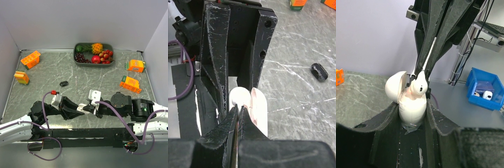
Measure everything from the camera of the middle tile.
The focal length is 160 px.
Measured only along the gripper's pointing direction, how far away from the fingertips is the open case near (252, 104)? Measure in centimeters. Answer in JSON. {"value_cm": 1.6}
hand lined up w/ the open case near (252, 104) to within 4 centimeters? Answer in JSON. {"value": true}
